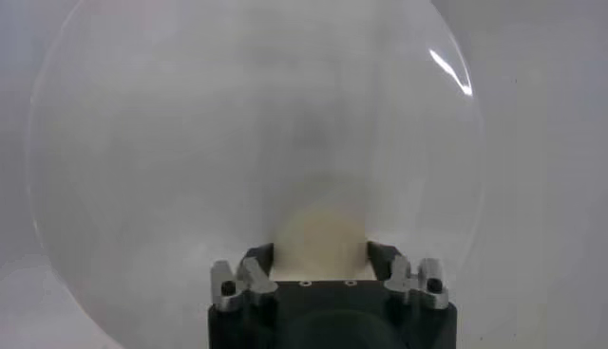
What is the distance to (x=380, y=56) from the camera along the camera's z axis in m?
0.24

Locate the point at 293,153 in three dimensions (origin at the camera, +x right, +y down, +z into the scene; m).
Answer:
(-0.010, -0.020, 0.232)

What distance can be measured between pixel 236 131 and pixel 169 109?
0.147 ft

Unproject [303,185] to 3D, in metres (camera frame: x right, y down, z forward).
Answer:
(-0.002, 0.004, 0.236)

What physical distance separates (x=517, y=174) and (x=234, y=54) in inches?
10.87

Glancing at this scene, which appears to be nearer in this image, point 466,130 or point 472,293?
point 466,130

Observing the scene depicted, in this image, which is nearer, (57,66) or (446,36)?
(57,66)

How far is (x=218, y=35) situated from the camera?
0.21m

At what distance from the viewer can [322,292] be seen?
0.16 metres

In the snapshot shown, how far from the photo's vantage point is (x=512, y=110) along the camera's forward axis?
290mm

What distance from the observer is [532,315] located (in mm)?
317

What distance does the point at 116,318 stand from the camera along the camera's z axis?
0.19 m

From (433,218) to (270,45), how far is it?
189mm

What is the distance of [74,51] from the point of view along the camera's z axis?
0.17 metres

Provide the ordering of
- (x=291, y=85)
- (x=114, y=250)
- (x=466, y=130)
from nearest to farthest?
(x=114, y=250)
(x=291, y=85)
(x=466, y=130)

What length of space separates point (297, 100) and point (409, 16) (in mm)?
104

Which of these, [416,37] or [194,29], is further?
[416,37]

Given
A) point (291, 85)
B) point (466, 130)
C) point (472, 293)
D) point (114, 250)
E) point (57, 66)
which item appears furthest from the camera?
point (472, 293)

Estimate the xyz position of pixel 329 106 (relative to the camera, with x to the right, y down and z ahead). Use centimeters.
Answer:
(1.7, -5.6, 23.7)

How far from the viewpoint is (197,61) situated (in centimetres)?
20.6

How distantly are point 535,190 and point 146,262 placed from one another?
0.35 m

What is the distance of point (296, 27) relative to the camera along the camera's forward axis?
0.729ft

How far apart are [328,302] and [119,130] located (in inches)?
6.33
